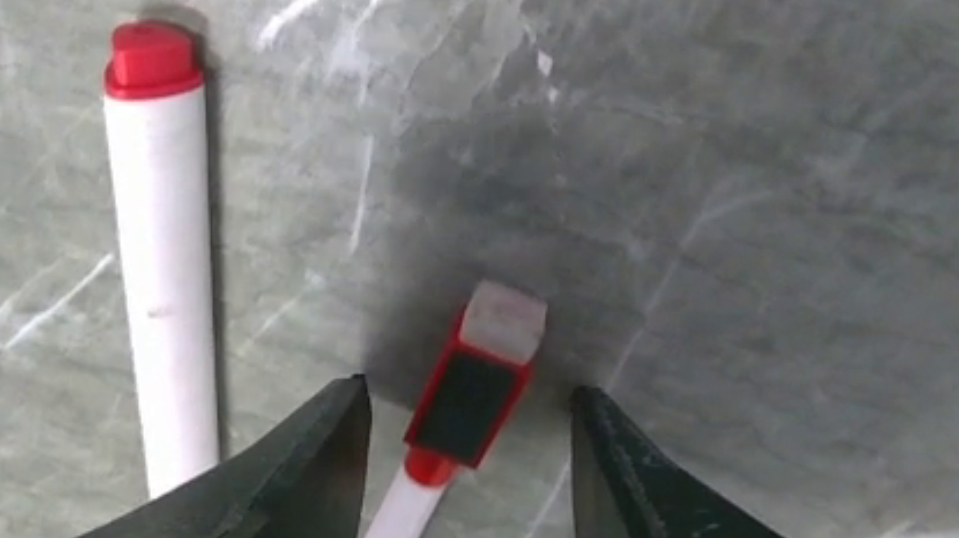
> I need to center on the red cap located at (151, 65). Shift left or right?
left
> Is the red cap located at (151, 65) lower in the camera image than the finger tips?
no
